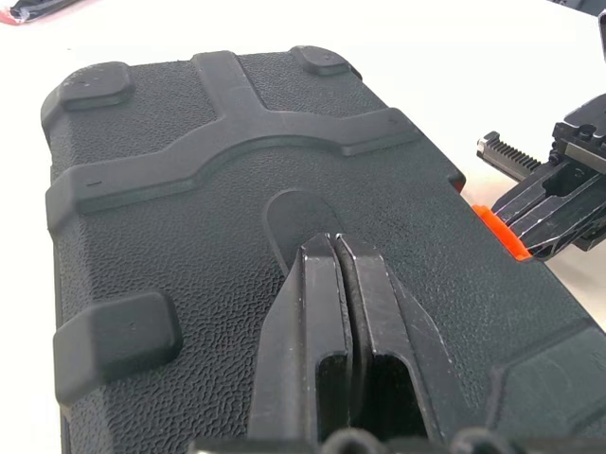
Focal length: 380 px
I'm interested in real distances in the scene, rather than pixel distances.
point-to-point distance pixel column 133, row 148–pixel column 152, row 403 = 9.2 cm.
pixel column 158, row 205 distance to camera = 12.2 cm.
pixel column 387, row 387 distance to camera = 6.0 cm.
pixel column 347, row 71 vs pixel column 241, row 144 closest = Pixel column 241, row 144.
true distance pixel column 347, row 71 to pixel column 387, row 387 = 18.5 cm.
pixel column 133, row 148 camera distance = 13.8 cm.
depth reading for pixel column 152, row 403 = 8.6 cm.
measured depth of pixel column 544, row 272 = 13.9 cm.
